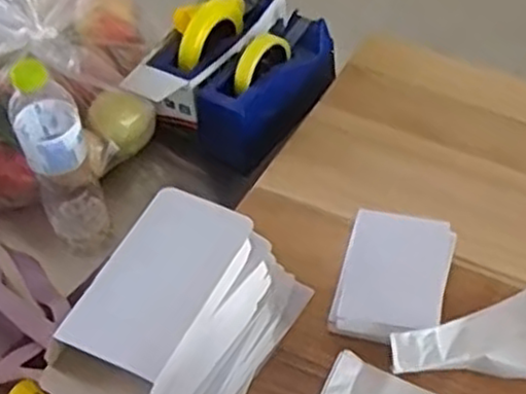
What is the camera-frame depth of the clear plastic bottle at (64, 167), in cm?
78.9
